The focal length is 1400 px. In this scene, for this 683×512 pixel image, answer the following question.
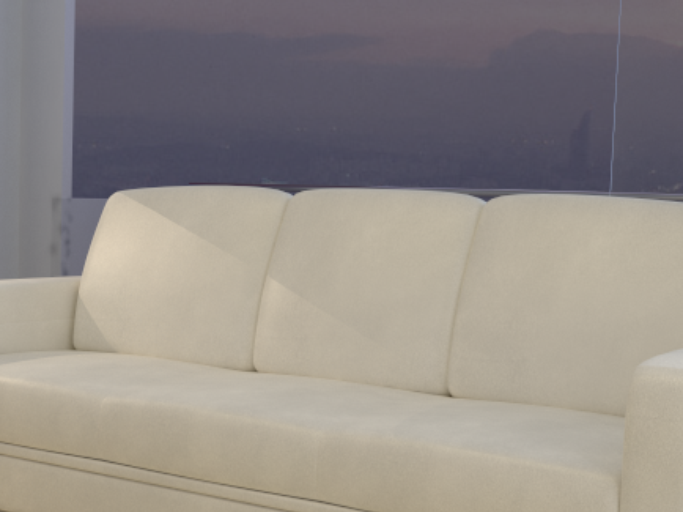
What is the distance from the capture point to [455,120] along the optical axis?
11.2m

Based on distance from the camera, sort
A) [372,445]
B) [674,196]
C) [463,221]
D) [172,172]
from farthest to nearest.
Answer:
1. [172,172]
2. [674,196]
3. [463,221]
4. [372,445]

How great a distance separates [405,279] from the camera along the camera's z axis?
346cm

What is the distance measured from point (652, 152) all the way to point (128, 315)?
2.73m

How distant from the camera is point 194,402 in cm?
310

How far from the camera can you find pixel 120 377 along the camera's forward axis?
340 centimetres

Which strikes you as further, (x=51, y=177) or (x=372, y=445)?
(x=51, y=177)

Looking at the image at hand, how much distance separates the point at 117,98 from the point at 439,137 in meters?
2.57

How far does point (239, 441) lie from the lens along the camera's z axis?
117 inches

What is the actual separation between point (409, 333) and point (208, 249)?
686 mm

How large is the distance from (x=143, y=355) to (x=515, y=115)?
7.82 meters

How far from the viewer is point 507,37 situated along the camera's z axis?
11258 millimetres

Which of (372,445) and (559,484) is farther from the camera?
(372,445)

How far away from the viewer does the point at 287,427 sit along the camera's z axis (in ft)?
9.65

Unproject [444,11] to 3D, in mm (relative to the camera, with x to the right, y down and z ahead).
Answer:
(795, -1909, 11185)

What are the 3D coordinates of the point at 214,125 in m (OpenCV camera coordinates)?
(-1.00, -1.03, 10.99)

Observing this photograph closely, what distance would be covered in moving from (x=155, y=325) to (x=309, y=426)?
102cm

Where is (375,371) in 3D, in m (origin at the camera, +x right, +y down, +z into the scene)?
(0.08, 0.28, 3.44)

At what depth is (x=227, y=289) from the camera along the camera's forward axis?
3732mm

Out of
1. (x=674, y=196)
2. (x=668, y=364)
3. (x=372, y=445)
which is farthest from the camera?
(x=674, y=196)

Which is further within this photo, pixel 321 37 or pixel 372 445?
pixel 321 37

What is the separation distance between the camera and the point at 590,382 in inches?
124

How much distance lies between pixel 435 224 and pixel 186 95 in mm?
7701
